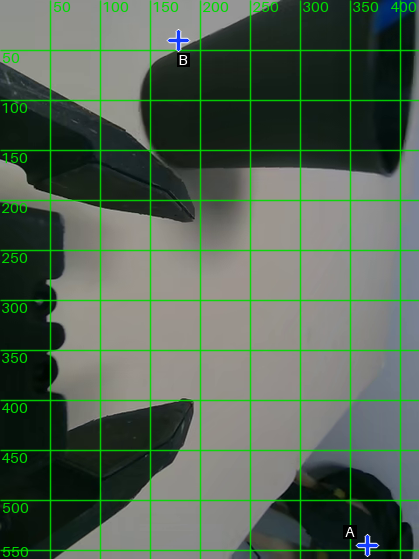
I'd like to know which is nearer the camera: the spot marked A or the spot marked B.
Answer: The spot marked B
